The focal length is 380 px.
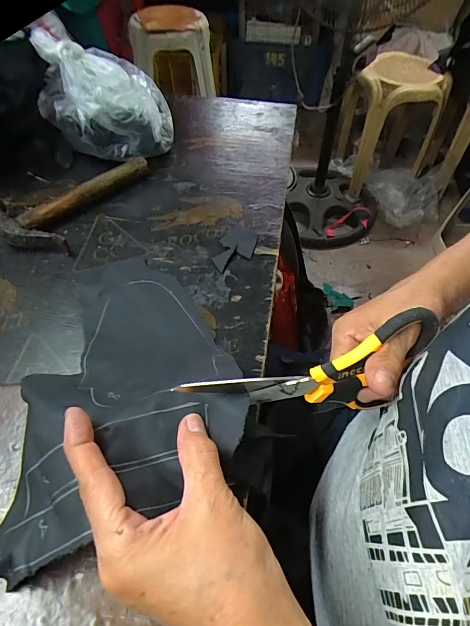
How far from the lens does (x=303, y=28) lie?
167.6 centimetres

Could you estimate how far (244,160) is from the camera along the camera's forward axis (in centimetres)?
51.4

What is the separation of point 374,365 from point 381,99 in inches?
51.53

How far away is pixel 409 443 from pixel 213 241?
27.9cm

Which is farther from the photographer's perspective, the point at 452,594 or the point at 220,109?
the point at 220,109

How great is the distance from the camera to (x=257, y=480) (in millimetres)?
272

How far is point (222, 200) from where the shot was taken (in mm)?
462

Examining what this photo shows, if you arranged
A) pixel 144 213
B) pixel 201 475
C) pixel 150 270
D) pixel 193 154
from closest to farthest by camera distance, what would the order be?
pixel 201 475
pixel 150 270
pixel 144 213
pixel 193 154

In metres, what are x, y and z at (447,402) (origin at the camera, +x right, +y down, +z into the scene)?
(0.112, 0.047, 0.200)

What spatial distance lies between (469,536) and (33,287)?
392mm

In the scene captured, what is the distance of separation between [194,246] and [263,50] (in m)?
2.05

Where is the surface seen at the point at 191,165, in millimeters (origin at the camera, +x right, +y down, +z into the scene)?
(-58, -197, 508)

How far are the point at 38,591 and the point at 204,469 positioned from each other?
12.3cm

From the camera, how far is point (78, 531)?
0.20 meters

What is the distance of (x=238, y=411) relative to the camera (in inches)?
9.56

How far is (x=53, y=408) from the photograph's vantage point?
252 mm

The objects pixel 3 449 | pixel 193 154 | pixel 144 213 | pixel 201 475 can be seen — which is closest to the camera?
pixel 201 475

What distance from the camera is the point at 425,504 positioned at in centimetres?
19.6

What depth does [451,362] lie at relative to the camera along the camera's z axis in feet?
0.67

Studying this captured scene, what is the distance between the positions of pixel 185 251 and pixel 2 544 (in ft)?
0.94

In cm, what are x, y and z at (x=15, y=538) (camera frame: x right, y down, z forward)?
(-12.5, 12.9, 21.7)

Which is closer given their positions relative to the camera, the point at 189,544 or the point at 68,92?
the point at 189,544

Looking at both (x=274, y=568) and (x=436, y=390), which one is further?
(x=436, y=390)
